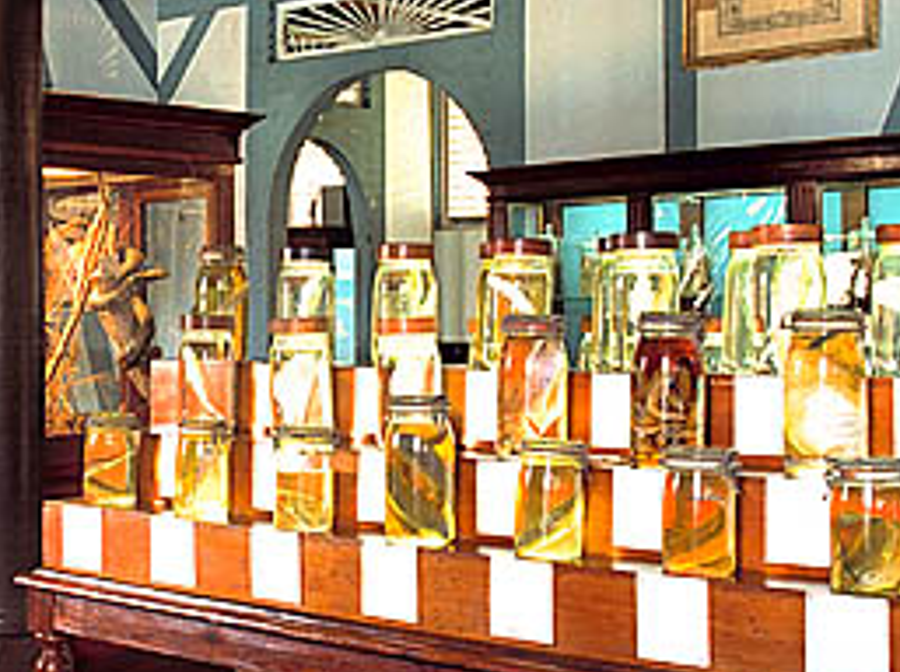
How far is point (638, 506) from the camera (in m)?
2.574
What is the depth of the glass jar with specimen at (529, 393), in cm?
275.8
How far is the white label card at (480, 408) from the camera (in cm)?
295.5
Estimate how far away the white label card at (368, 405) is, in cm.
304.3
